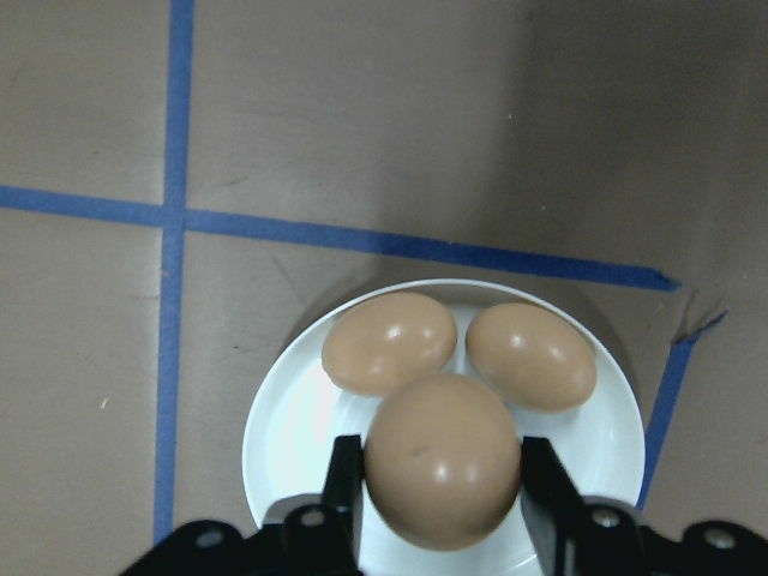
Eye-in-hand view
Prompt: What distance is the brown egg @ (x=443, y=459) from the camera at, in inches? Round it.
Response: That's 5 in.

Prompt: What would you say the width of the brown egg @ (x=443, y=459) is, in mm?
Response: Just about 37 mm.

